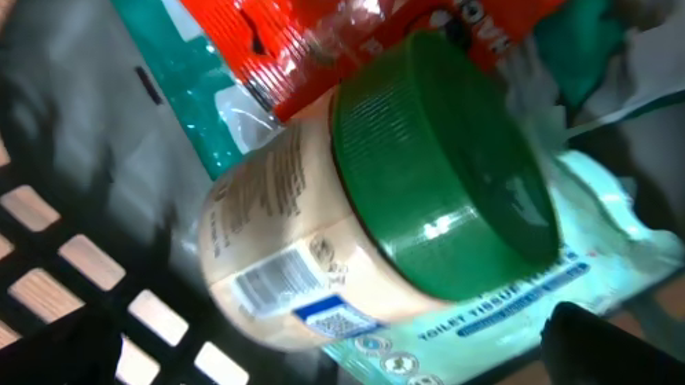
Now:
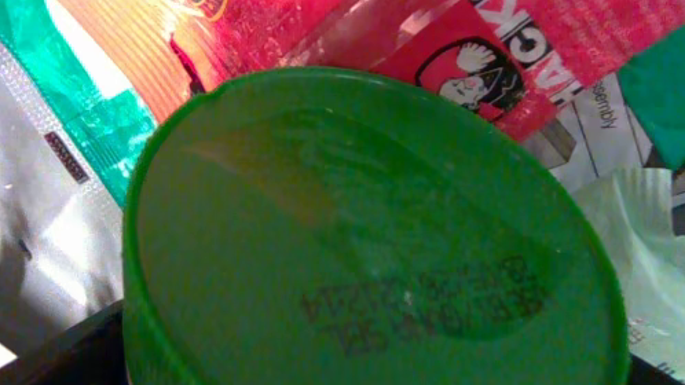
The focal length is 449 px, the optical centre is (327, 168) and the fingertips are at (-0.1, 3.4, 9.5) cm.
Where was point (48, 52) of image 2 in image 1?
[143, 8]
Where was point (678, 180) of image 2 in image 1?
[577, 114]
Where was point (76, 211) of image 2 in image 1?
[151, 146]
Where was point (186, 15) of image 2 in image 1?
out of view
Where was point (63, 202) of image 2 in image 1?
[143, 138]
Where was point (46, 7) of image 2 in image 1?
out of view
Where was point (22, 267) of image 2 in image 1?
[107, 191]
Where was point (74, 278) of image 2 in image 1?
[146, 198]
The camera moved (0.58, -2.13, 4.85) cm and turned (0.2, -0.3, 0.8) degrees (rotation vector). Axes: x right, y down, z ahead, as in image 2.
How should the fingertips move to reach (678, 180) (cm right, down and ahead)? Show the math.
In image 1: (577, 114)
Lens distortion: small
Without the rotation = (577, 114) rotated by (-0.2, 0.3, -0.8) degrees = (579, 112)
Disparity in x = 579 − 678 = -99 px
Pixels from centre = 579 − 327 = 252 px
Depth = (focal length × move right − pixels from centre × move ahead) / disparity = (449 × 0.58 − 252 × 4.85) / (-99) = (260.42 − 1222.2) / (-99) = -961.78 / (-99) = 9.7 cm
Right of the camera = (x − centre x) × depth / focal length = (678 − 327) × 9.7 / 449 = 7.6 cm
Down from the camera = (y − centre y) × depth / focal length = (180 − 168) × 9.7 / 449 = 0.3 cm
Offset = (right, down, depth) − fingertips = (7.6, 0.3, 9.7) − (-0.1, 3.4, 9.5) = (7.7, -3.1, 0.2) cm
If I closed now, would that point be between the fingertips? no
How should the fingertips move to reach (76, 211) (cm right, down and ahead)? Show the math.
In image 1: (151, 146)
Lens distortion: small
Without the rotation = (151, 146) rotated by (-0.2, 0.3, -0.8) degrees = (153, 150)
Disparity in x = 153 − 76 = 77 px
Pixels from centre = 153 − 327 = -174 px
Depth = (focal length × move right − pixels from centre × move ahead) / disparity = (449 × 0.58 − (-174) × 4.85) / 77 = (260.42 − (-843.9)) / 77 = 1104.32 / 77 = 14.3 cm
Right of the camera = (x − centre x) × depth / focal length = (76 − 327) × 14.3 / 449 = -8.0 cm
Down from the camera = (y − centre y) × depth / focal length = (211 − 168) × 14.3 / 449 = 1.4 cm
Offset = (right, down, depth) − fingertips = (-8.0, 1.4, 14.3) − (-0.1, 3.4, 9.5) = (-7.9, -2.0, 4.8) cm
If I closed now, would that point be between the fingertips? no
